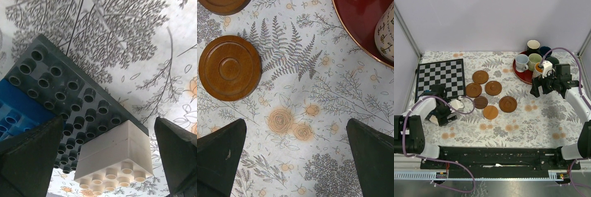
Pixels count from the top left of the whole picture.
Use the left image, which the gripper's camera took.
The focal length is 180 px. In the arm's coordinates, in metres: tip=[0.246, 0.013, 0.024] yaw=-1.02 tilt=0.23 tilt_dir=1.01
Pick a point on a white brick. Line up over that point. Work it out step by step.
White brick: at (117, 150)
Where the gripper would land: (109, 118)
Gap right in the image ≈ 0.009 m
Gap up in the image ≈ -0.009 m
Image right, in the arm's axes = (cos(yaw), sin(yaw)) = (cos(-1.02), sin(-1.02)) = (0.523, -0.852)
Image up, in the arm's axes = (-sin(yaw), cos(yaw)) = (0.852, 0.523)
Move = gap right × image right + gap up × image up = 0.009 × (0.523, -0.852) + (-0.009) × (0.852, 0.523) = (-0.003, -0.012) m
New position = tip + move = (0.246, 0.013) + (-0.003, -0.012) = (0.243, 0.001) m
Length of the move = √((-0.003)² + (-0.012)²) = 0.012 m
Already lined up (within 0.02 m)? 0.012 < 0.02, so yes
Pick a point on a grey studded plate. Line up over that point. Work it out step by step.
Grey studded plate: at (59, 86)
Where the gripper would land: (109, 118)
Gap right in the image ≈ -0.039 m
Gap up in the image ≈ 0.031 m
Image right, in the arm's axes = (cos(yaw), sin(yaw)) = (cos(-1.02), sin(-1.02)) = (0.523, -0.852)
Image up, in the arm's axes = (-sin(yaw), cos(yaw)) = (0.852, 0.523)
Move = gap right × image right + gap up × image up = -0.039 × (0.523, -0.852) + 0.031 × (0.852, 0.523) = (0.006, 0.049) m
New position = tip + move = (0.246, 0.013) + (0.006, 0.049) = (0.252, 0.062) m
Length of the move = √(0.006² + 0.049²) = 0.049 m
Already lined up (within 0.02 m)? 0.049 ≥ 0.02, so no
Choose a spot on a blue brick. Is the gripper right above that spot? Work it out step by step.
Blue brick: at (6, 109)
Where the gripper would land: (109, 118)
Gap right in the image ≈ -0.074 m
Gap up in the image ≈ 0.022 m
Image right, in the arm's axes = (cos(yaw), sin(yaw)) = (cos(-1.02), sin(-1.02)) = (0.523, -0.852)
Image up, in the arm's axes = (-sin(yaw), cos(yaw)) = (0.852, 0.523)
Move = gap right × image right + gap up × image up = -0.074 × (0.523, -0.852) + 0.022 × (0.852, 0.523) = (-0.020, 0.075) m
New position = tip + move = (0.246, 0.013) + (-0.020, 0.075) = (0.226, 0.088) m
Length of the move = √((-0.020)² + 0.075²) = 0.078 m
Lined up (within 0.02 m)? 0.078 ≥ 0.02, so no
